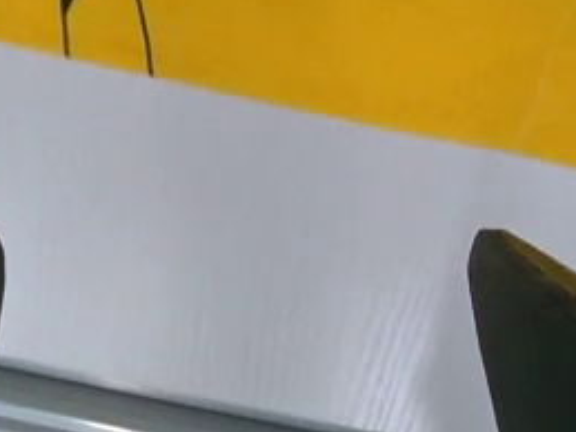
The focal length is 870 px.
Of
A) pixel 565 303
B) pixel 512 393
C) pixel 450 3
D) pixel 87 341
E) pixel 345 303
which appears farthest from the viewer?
pixel 87 341

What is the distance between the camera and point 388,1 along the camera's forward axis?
30.3 centimetres

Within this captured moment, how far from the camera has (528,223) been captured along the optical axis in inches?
13.75

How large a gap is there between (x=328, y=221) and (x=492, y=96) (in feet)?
0.273

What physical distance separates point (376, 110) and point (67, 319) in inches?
6.88

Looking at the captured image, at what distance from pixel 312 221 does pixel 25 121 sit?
12.2 centimetres

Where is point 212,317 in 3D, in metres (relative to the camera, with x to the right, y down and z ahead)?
(-0.034, 0.044, 0.391)

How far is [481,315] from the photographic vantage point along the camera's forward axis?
0.478 feet

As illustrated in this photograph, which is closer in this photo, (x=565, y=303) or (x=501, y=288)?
(x=565, y=303)

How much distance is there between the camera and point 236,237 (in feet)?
1.199

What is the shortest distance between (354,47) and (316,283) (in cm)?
10.9

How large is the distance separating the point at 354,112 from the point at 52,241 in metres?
0.144

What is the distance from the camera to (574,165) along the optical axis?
0.333m

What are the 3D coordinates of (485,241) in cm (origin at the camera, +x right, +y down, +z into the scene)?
(3.2, 0.4, 14.5)

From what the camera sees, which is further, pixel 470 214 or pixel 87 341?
pixel 87 341

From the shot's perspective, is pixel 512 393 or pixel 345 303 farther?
pixel 345 303

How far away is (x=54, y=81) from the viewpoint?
0.332 metres

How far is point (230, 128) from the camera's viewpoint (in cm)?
33.7

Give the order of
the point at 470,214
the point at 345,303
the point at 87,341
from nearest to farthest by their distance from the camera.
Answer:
the point at 470,214
the point at 345,303
the point at 87,341

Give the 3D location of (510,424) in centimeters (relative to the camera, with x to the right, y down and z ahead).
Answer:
(3.2, 3.0, 13.2)

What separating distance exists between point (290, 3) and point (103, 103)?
85mm

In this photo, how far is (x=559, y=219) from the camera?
347 millimetres

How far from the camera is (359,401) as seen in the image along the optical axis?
1.347 ft
